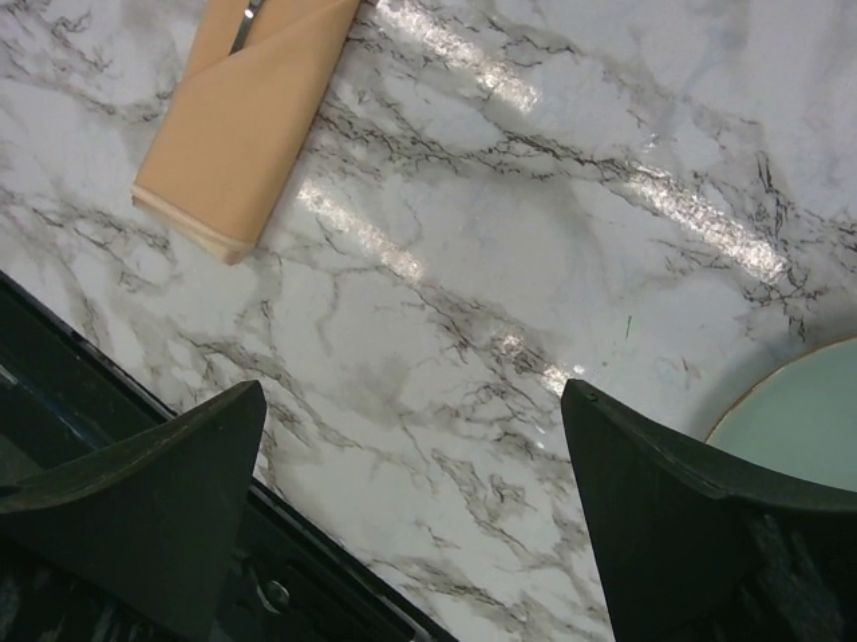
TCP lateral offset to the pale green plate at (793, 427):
19.4 cm right
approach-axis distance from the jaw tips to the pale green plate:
5.0 cm
